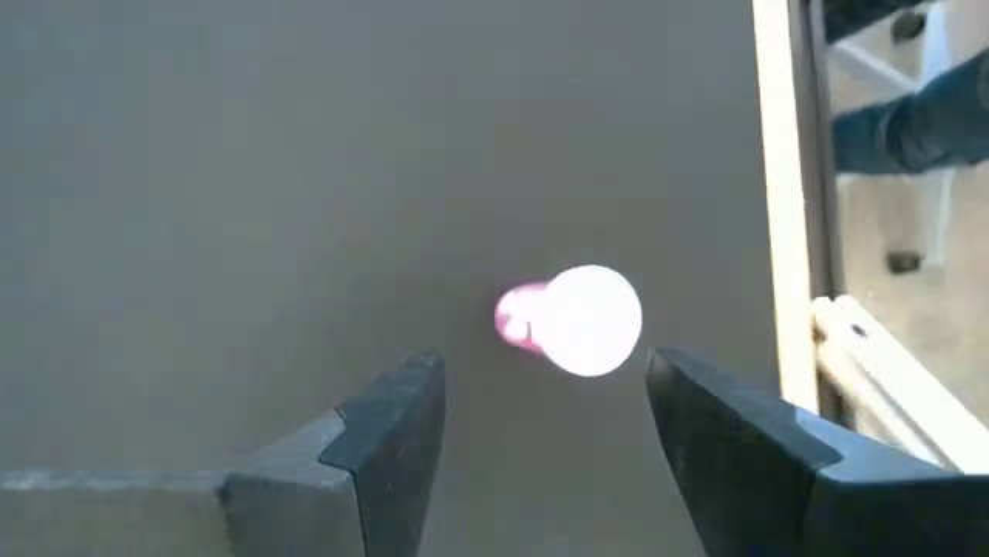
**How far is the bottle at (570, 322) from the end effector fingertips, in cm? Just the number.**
1.7

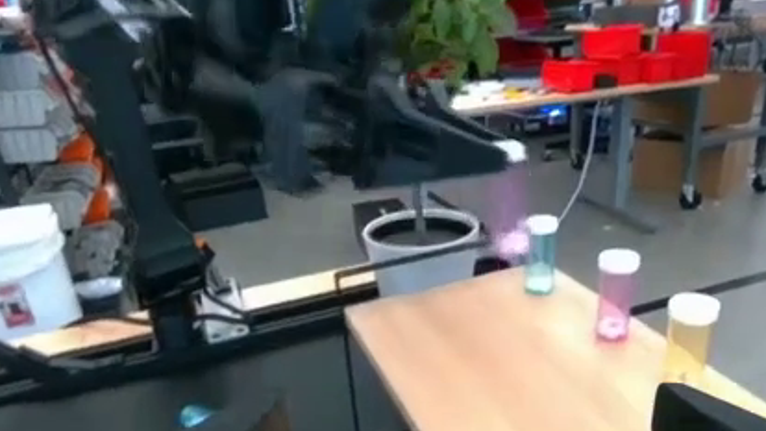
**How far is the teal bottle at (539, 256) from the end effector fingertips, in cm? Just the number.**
40.2

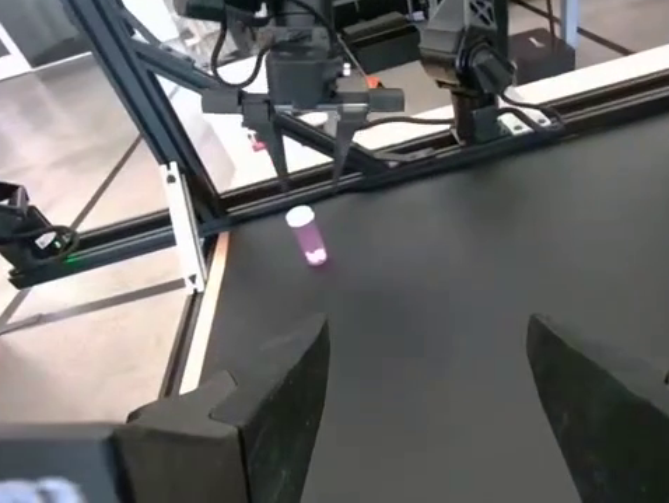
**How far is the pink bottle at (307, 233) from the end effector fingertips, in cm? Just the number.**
36.4

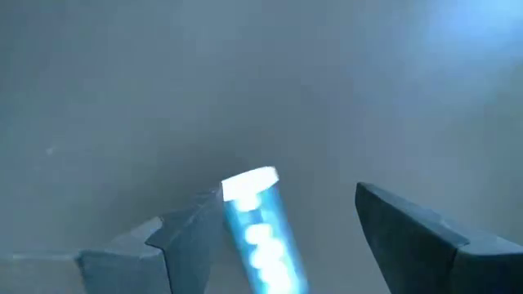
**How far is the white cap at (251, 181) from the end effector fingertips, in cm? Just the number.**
2.1

